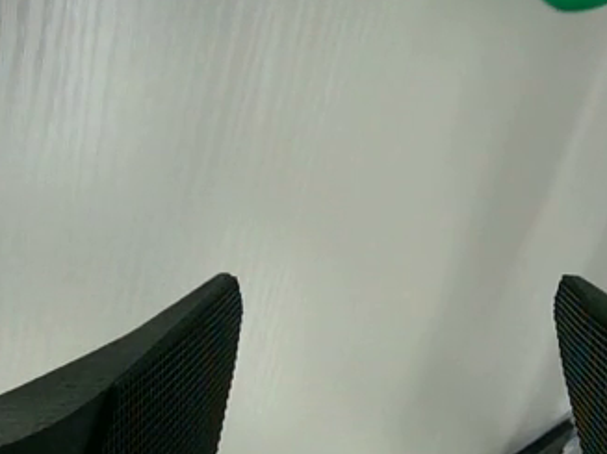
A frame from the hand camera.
Of the two, the surface at (197, 6) and the surface at (416, 2), which one is farther back? Use a full sentence.
Answer:
Of the surface at (197, 6) and the surface at (416, 2), the more distant from the viewpoint is the surface at (416, 2).
Of the two, the surface at (15, 97) and the surface at (60, 406), which one is farther back? Use a full sentence.
Answer:
Of the surface at (15, 97) and the surface at (60, 406), the more distant from the viewpoint is the surface at (15, 97).
Of the two, the surface at (583, 202) and the surface at (431, 136), which one is farther back? Use a full sentence.
Answer:
Of the surface at (583, 202) and the surface at (431, 136), the more distant from the viewpoint is the surface at (583, 202).
What distance is there between the surface at (431, 136) and the surface at (197, 6)? Use a full sentence.
Answer:
Measured in 3D, the distance from the surface at (431, 136) to the surface at (197, 6) is 130 mm.
how far apart the surface at (60, 406) and the surface at (416, 2)
Use a full sentence.
Answer:
In the real scene, the surface at (60, 406) and the surface at (416, 2) are separated by 198 mm, point to point.
What's the depth to the surface at (114, 295)? Use a full sentence.
Answer:
The surface at (114, 295) is at a depth of 237 mm.
need distance the surface at (15, 97) to the surface at (583, 202)
Use a full sentence.
Answer:
The estimated distance from the surface at (583, 202) to the surface at (15, 97) is 356 mm.
